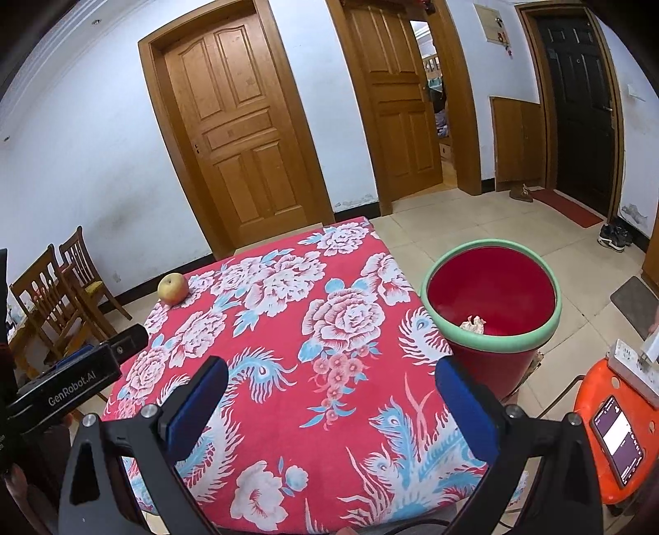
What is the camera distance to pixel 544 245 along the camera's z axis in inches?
44.05

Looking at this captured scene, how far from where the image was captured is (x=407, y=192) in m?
2.08

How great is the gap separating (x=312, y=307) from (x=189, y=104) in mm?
1953

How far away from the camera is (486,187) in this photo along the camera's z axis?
1.82m

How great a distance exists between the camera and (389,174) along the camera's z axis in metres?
1.92

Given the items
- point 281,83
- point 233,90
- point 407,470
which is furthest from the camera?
point 233,90

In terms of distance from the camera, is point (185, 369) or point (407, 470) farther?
point (185, 369)

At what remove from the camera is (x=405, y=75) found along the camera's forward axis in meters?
1.51

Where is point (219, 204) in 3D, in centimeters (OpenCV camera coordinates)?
(-89.0, -65.6, 181.8)

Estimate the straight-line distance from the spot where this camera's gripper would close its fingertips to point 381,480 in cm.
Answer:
13.9

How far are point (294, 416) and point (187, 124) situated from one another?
206.1 centimetres

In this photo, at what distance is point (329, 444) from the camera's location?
20.4 cm

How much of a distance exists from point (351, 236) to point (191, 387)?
468mm

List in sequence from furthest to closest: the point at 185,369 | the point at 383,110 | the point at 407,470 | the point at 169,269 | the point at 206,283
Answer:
the point at 169,269, the point at 383,110, the point at 206,283, the point at 185,369, the point at 407,470

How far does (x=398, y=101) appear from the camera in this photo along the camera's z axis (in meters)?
1.61

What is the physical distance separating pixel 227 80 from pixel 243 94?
18.7 centimetres

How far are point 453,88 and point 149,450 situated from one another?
2.34m

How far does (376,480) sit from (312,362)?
0.16 m

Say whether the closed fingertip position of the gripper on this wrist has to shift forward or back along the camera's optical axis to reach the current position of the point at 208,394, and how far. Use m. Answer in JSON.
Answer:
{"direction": "back", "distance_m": 0.038}

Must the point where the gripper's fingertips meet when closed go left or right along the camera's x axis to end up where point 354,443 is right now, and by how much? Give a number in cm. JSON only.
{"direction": "right", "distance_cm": 2.1}

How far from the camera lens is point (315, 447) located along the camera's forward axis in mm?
204

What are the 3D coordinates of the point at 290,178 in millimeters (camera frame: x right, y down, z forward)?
(-300, -820, 1791)

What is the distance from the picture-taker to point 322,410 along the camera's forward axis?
0.774 feet

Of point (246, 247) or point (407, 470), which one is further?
point (246, 247)

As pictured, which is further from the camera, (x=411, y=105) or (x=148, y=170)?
(x=411, y=105)

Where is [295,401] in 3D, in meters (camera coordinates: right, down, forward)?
(-0.037, 0.123, 0.251)

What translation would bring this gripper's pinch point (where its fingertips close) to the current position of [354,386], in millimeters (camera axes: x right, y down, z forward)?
(24, 69, 121)
